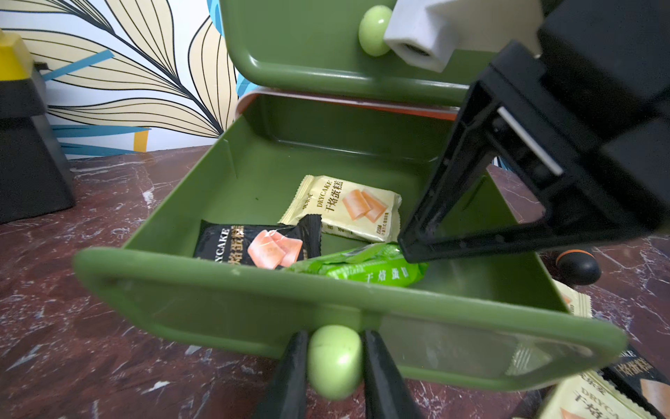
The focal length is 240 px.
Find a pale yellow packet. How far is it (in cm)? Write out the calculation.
Pixel: (357, 208)
Edges: (294, 197), (399, 219)
Span in the image = √((399 - 294)² + (219 - 197)²) = 107 px
Real span ≈ 8.3 cm
Distance = focal length × real span / span in the image = 240 × 8.3 / 107 = 18.6 cm
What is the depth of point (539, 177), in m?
0.078
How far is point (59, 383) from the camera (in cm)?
14.9
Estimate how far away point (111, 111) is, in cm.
38.5
